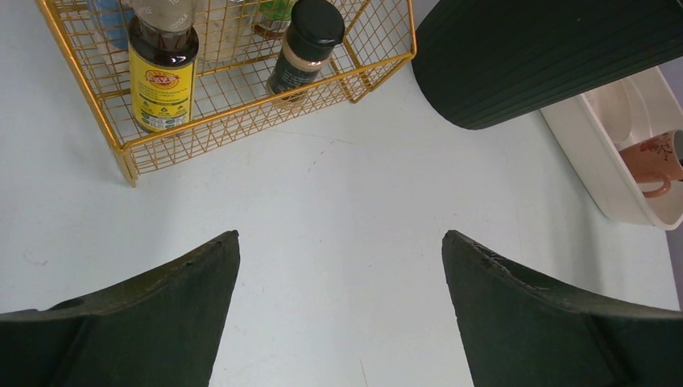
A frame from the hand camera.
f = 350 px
> From where this photo was taken, how far away is point (103, 281) (cm)? Round it.
28 cm.
> what is distance of point (113, 301) to the camera
Answer in cm. Round it.
8 cm.
> Tell which is farther away: point (175, 343) or point (96, 270).
Point (96, 270).
> I'm wondering how far point (96, 270) is from point (113, 301). Answer in cm. Round it.
25 cm.
> How far from the camera would you say point (426, 131) is (cm)? Round it.
46 cm.
> How far is point (519, 81) from where the picture was taken (cm)? Round it.
38 cm.
> From the camera, how far is point (258, 33) (cm)? Round it.
32 cm.
